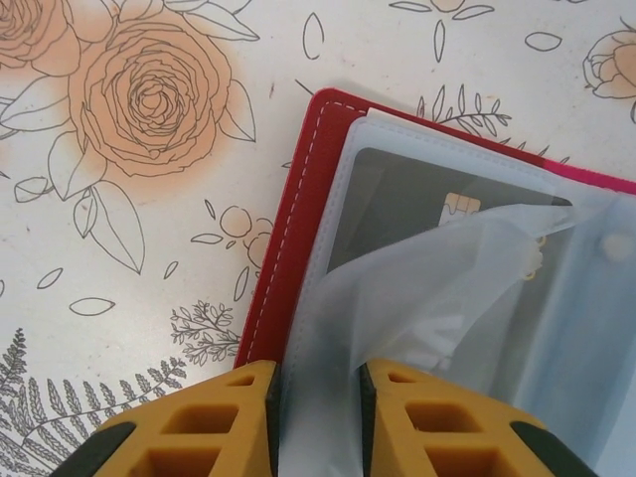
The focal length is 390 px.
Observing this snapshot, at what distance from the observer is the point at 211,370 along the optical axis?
0.106 m

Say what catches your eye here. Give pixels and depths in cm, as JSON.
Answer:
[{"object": "red holder", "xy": [288, 238], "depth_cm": 9.9}, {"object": "dark card", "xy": [407, 199], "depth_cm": 9.5}, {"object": "counter", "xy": [119, 298], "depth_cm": 10.5}]

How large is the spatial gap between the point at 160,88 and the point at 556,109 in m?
0.099

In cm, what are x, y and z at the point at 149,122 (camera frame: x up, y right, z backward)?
(2.9, -4.3, -10.0)

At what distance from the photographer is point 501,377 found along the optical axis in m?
0.102

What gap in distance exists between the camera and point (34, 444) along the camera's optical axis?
11.1 centimetres

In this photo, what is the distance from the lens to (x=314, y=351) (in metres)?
0.096

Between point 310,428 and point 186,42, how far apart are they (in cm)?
10.2

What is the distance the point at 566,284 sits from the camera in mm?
99

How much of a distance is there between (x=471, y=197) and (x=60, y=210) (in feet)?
0.349

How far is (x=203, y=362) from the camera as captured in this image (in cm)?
10.6

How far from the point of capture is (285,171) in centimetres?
10.0

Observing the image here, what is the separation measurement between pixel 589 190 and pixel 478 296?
0.038 metres

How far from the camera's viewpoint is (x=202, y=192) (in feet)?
0.332

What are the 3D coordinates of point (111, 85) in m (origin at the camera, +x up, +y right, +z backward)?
(0.039, -0.053, -0.099)
